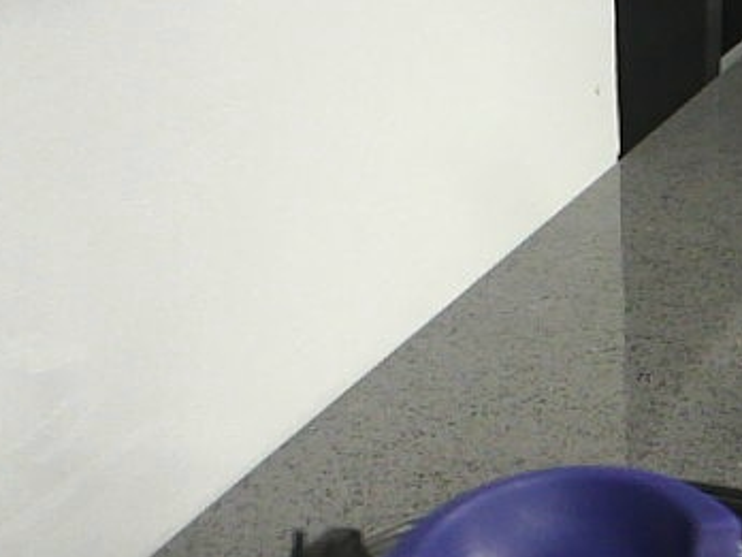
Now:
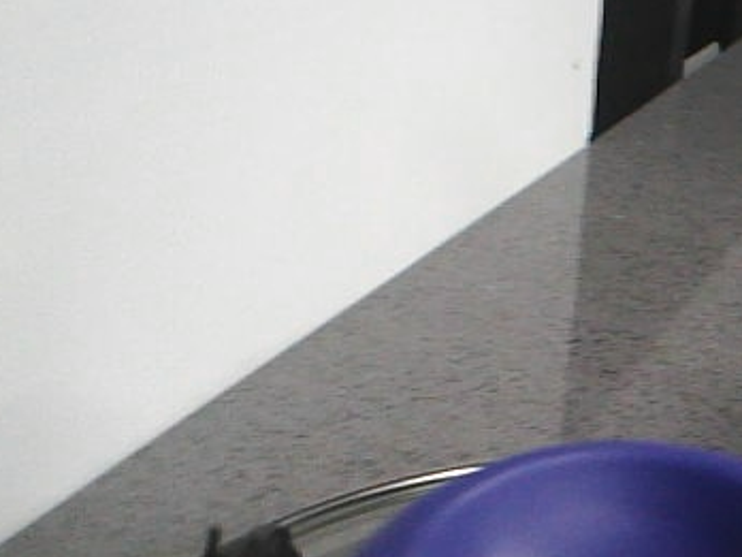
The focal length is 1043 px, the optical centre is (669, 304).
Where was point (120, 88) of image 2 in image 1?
[196, 177]
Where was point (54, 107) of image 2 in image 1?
[144, 201]
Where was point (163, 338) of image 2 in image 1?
[252, 382]
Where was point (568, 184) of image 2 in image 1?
[600, 202]
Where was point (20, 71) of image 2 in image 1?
[114, 176]
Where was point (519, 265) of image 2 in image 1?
[559, 284]
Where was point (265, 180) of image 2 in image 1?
[325, 236]
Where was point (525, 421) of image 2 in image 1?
[570, 426]
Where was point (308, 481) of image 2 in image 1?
[385, 494]
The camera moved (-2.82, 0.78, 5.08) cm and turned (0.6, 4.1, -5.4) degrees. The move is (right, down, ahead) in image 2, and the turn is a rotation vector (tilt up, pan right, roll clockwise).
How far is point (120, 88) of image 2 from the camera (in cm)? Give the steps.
In image 1: (196, 177)
Lens distortion: small
Without the rotation = (196, 177) rotated by (-0.6, -4.1, 5.4) degrees = (118, 135)
Disparity in y = 135 - 88 = 47 px
Pixels from centre = 135 - 304 = -169 px
Depth = (focal length * move down - pixels from centre * move ahead) / disparity = (1043 * 0.78 - (-169) * 5.08) / 47 = (813.54 - (-858.52)) / 47 = 1672.06 / 47 = 35.6 cm
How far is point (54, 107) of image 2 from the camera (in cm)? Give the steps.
In image 1: (144, 201)
Lens distortion: small
Without the rotation = (144, 201) rotated by (-0.6, -4.1, 5.4) degrees = (60, 154)
Disparity in y = 154 - 107 = 47 px
Pixels from centre = 154 - 304 = -150 px
Depth = (focal length * move down - pixels from centre * move ahead) / disparity = (1043 * 0.78 - (-150) * 5.08) / 47 = (813.54 - (-762)) / 47 = 1575.54 / 47 = 33.5 cm
